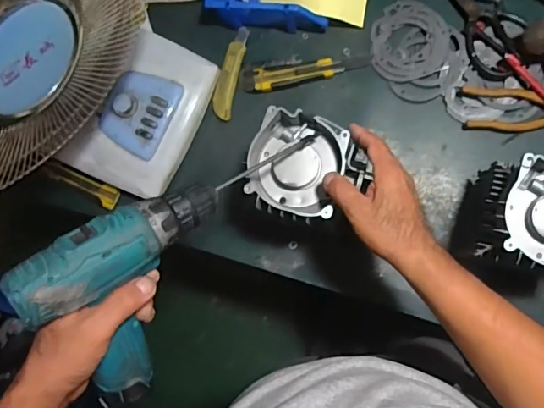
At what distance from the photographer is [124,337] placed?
16.98 inches

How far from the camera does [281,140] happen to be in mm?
568

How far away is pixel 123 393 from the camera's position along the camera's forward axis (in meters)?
0.453

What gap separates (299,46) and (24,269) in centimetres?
54.3

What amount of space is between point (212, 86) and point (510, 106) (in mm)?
454

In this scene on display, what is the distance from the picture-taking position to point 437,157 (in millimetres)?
703

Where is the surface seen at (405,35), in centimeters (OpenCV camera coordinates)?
(20.7, -26.0, 72.0)

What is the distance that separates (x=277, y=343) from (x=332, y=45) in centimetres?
94.5

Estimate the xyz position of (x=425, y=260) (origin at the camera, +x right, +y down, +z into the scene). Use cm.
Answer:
(14.1, 5.2, 42.6)

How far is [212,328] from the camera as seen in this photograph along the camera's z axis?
1.486m

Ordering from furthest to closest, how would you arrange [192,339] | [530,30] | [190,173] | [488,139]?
[192,339], [190,173], [488,139], [530,30]

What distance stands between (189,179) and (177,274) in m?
0.782

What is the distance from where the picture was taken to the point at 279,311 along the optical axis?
1.397 metres

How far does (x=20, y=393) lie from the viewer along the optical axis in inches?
14.71

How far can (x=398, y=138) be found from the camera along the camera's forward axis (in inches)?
28.11

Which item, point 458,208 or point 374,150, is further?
point 458,208

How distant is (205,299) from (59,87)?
1121mm

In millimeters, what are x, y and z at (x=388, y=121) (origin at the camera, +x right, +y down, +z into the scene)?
(180, -127, 717)

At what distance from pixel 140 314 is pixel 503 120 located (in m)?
0.573

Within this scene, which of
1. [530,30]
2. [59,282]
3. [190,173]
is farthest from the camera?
[190,173]

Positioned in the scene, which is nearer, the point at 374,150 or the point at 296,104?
the point at 374,150

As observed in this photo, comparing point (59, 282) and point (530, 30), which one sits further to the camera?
point (530, 30)

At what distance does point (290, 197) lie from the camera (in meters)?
0.558
